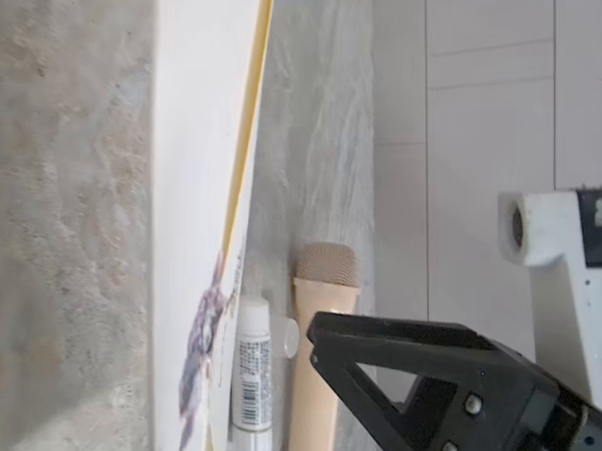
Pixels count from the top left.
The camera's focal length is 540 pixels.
Q1. From the camera's point of view, is the point at (341, 14) or the point at (3, 345) farther away?
A1. the point at (341, 14)

Q2. what's the gap in depth from the point at (39, 71) to the point at (351, 103)
Give it in inches.
A2. 15.5 inches

Q3. Estimate how far the point at (351, 103) lies from the point at (408, 159) in the physical scene. Give it in inches.
A3. 6.6 inches

